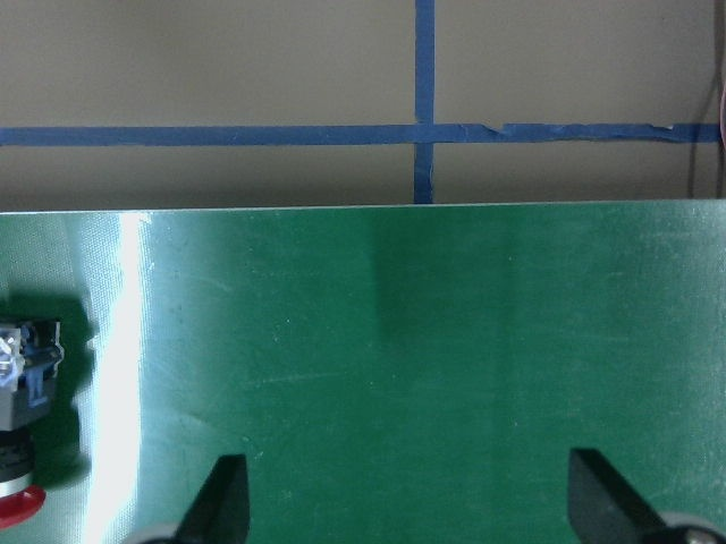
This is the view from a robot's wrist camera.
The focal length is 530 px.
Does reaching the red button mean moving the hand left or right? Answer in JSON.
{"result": "left"}
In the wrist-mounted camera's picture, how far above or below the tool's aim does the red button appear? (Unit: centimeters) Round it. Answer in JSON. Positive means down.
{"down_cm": 4}
